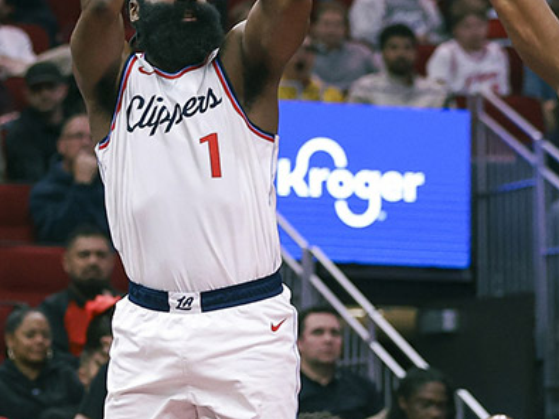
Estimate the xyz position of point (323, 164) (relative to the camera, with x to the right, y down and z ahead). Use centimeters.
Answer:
(26, -27, 1200)

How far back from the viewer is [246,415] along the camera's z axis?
5507 mm

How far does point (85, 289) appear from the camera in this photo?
35.2ft

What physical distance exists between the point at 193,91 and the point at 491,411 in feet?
21.3

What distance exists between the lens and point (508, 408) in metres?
11.7

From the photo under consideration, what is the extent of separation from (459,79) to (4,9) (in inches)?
124

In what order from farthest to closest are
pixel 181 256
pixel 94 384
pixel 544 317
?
1. pixel 544 317
2. pixel 94 384
3. pixel 181 256

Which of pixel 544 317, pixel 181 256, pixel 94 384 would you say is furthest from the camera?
pixel 544 317

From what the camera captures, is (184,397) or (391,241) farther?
(391,241)

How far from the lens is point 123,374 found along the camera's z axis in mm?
5593

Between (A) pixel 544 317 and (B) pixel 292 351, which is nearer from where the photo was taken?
(B) pixel 292 351

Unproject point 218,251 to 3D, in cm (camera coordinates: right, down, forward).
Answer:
(-17, 12, 556)

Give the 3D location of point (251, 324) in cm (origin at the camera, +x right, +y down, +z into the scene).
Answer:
(-8, 32, 555)

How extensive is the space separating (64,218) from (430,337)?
7.54 ft

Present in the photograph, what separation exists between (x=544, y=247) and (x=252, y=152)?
21.6 ft

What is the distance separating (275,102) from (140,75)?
0.39m

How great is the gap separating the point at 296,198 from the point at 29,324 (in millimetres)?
2512

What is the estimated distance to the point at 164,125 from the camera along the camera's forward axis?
562 centimetres

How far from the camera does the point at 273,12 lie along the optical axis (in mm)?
5505

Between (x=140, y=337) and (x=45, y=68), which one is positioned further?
(x=45, y=68)

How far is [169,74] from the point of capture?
5690 mm

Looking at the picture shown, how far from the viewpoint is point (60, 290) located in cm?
1145

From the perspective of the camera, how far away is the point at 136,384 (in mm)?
5555
